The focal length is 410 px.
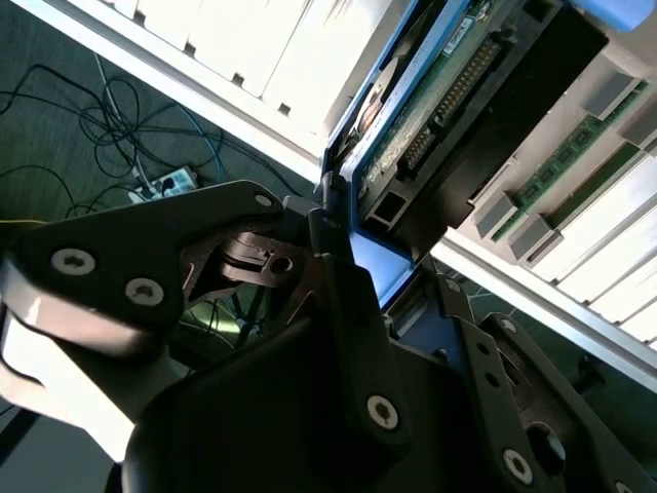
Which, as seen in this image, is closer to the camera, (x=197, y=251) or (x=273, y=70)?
(x=197, y=251)

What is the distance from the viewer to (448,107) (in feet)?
0.368

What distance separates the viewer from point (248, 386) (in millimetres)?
67

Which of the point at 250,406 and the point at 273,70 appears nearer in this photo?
the point at 250,406

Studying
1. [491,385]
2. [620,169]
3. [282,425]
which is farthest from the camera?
[620,169]

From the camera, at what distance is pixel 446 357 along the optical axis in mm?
99

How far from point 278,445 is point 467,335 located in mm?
57

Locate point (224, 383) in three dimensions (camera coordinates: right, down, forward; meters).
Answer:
(-0.017, 0.022, 0.065)

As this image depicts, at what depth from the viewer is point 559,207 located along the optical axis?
12.48 inches

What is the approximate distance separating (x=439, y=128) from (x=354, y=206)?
3.8 cm

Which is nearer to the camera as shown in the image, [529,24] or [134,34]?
[529,24]

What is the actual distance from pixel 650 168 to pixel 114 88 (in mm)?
1259

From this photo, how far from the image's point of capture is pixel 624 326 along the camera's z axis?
379mm

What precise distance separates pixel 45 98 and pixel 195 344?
1.008 m

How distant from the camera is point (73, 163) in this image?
4.199 feet

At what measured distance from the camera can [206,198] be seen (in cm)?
10.0

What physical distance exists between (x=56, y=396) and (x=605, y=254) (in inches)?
15.53

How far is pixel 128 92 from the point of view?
1.149 m

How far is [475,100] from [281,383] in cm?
8.7

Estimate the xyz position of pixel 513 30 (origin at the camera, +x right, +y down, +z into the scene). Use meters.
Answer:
(0.046, -0.053, 0.099)

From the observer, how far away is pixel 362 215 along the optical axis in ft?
0.435

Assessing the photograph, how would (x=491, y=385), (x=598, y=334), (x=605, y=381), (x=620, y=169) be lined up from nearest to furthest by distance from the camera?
(x=491, y=385) < (x=620, y=169) < (x=598, y=334) < (x=605, y=381)

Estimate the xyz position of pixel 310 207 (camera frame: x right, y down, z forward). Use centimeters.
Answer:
(-0.5, -1.2, 12.8)
